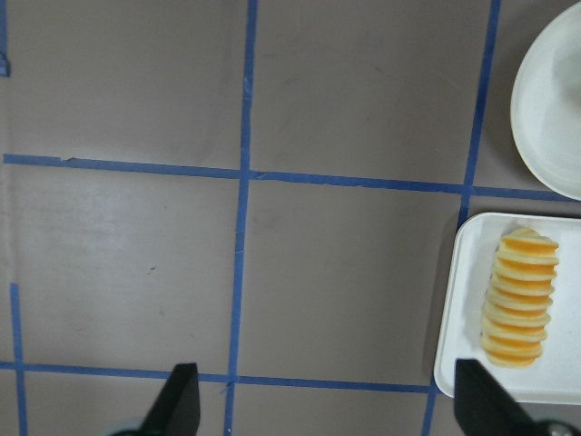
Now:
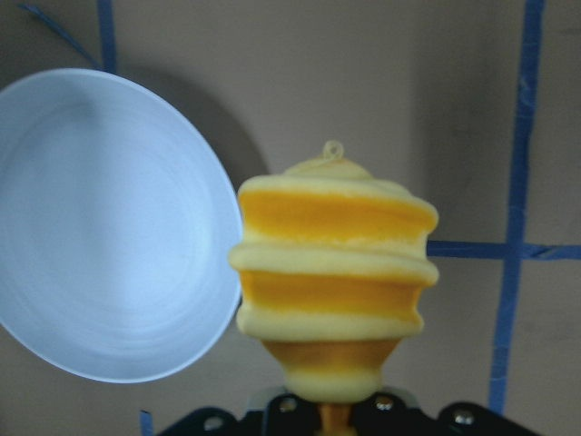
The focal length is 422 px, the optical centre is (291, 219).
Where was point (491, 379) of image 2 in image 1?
[236, 251]
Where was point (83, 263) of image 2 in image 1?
out of view
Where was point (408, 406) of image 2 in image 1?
on the gripper
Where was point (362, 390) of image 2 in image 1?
moved
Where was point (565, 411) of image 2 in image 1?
[276, 271]
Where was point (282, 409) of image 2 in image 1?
on the gripper
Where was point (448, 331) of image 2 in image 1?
[211, 222]
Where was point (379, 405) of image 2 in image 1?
on the gripper
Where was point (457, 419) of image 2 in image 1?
on the gripper
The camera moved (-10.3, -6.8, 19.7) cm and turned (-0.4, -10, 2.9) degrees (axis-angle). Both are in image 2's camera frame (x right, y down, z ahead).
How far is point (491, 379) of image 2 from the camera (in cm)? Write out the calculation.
Match in image 1: (236, 251)
Lens distortion: small
With the camera's turn undone = (236, 251) rotated by (0.4, 10, -2.9) degrees = (312, 249)
Shift in x = 312 - 491 = -179 px
Pixels from centre = 312 - 291 = 21 px
Depth = (focal length * move right - pixels from centre * move ahead) / shift = (422 * (-10.3) - 21 * 19.7) / (-179) = (-4346.6 - 413.7) / (-179) = -4760.3 / (-179) = 26.6 cm
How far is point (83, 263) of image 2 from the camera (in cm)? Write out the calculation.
Match in image 1: out of view, so can't triangulate
Depth by eye ≈ 29.5 cm
